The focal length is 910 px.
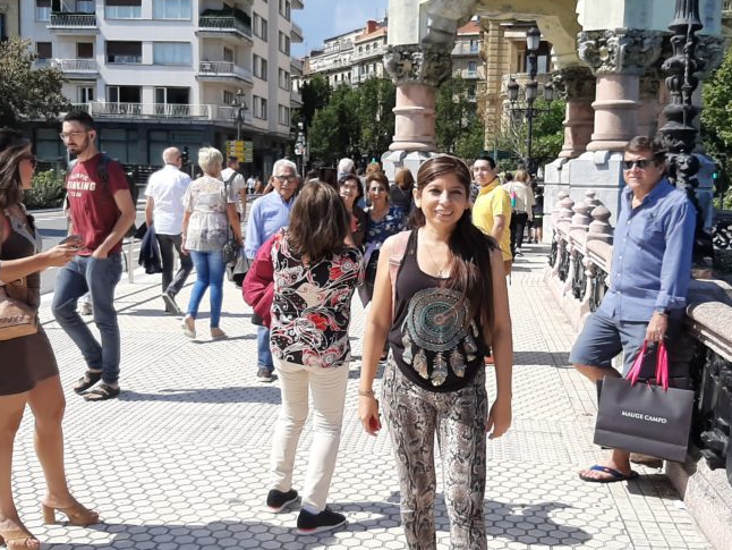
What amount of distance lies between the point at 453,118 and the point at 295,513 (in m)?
60.8

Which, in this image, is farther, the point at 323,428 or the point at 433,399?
the point at 323,428

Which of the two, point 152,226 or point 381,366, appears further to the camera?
point 152,226

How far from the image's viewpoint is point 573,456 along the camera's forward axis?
223 inches

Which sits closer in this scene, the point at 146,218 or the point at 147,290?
the point at 146,218

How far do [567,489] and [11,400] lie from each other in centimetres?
293

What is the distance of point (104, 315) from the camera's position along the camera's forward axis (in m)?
6.57

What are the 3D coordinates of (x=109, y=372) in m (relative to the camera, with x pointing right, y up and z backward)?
(-1.91, -0.72, -6.79)

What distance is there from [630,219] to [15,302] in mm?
3198

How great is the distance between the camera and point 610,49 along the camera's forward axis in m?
12.8

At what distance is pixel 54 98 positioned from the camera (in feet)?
154

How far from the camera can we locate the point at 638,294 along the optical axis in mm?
4948

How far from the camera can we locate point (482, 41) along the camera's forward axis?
7440 cm

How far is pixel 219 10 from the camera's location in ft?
174

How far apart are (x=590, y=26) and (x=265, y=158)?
174ft

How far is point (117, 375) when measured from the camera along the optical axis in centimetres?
683

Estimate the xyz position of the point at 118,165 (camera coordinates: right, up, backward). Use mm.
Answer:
(-1734, 770, -6395)

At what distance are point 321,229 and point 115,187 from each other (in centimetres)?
250

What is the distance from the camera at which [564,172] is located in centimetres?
1675

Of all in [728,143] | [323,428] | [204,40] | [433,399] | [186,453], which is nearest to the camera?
[433,399]

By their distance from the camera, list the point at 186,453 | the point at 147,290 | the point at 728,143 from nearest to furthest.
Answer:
the point at 186,453, the point at 147,290, the point at 728,143

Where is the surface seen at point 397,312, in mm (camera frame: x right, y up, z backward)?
(112, -134, -3280)

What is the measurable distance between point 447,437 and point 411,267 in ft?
2.00
